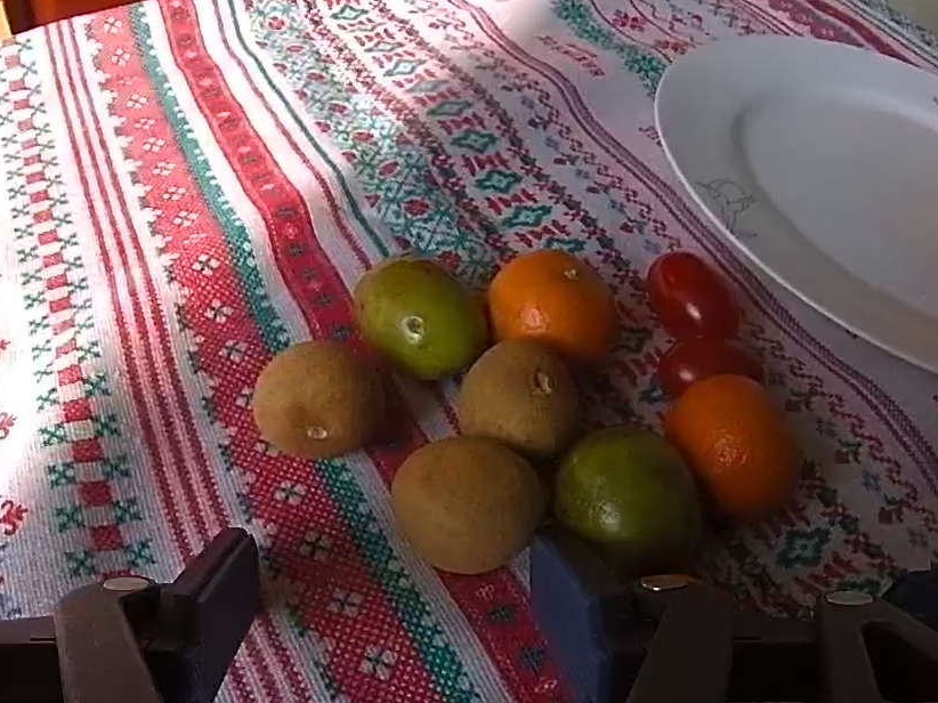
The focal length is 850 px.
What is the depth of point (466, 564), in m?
0.16
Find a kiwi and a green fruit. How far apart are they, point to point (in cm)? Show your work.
Kiwi: pixel (468, 502), depth ≈ 15.7 cm
Green fruit: pixel (627, 492), depth ≈ 15.8 cm
Gap across the image ≈ 3.1 cm
Depth gap = 15.8 - 15.7 = 0.1 cm
Straight-line distance = √(gap across the image² + depth gap²) = √(3.1² + 0.1²) = 3.1 cm
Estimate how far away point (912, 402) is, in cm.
20.0
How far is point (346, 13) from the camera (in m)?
0.34
